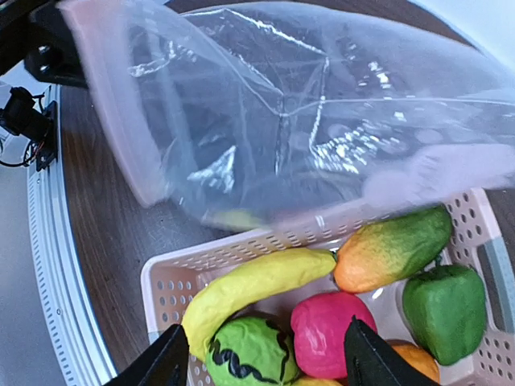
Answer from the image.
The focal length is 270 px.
How deep is the orange-and-green fruit at pixel [390, 249] relative to the fingertips, in the gripper's pointing direction in m?
0.10 meters
What lateral correction lines the TCP up with the basket at pixel [174, 277] in m?
Left 0.09 meters
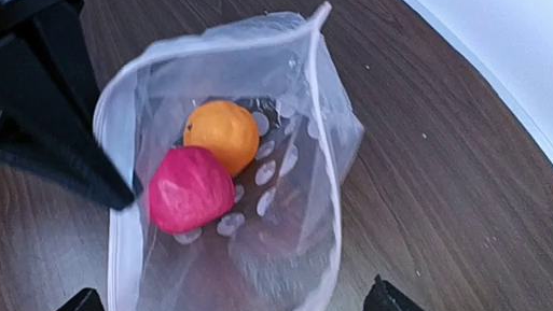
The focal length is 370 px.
How deep is the bag at pixel [219, 297] relative to the fingertips, in the gripper's pointing direction in m?
0.16 meters
What lateral correction lines the TCP up with the bag at pixel [219, 297] in m?
Left 0.01 meters
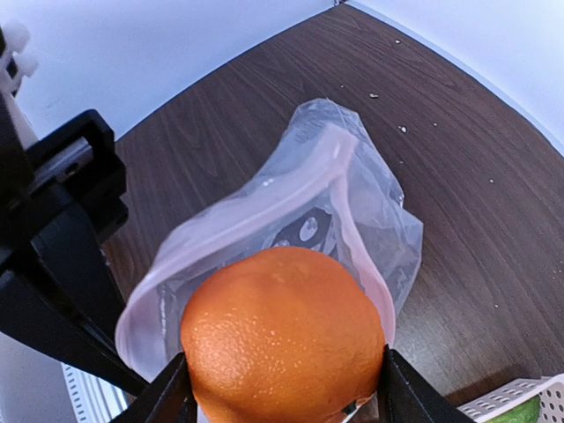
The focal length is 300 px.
How deep is the basket at pixel [490, 405] relative to the fingertips, in the gripper's pointing direction in m?
0.04 meters
What lateral correction lines the TCP up with the basket at pixel [490, 405] in m?
Right 0.18 meters
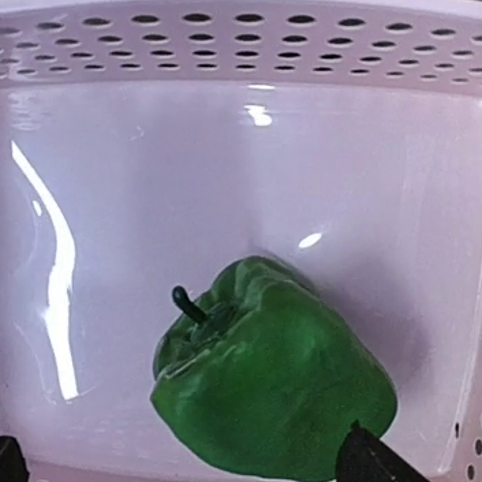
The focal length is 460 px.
How deep is the green pepper at pixel [265, 377] relative to the fingertips, in the gripper's pointing direction in m?
0.04 meters
What lateral correction lines the TCP up with the green pepper at pixel [265, 377] in m?
Right 0.03 meters
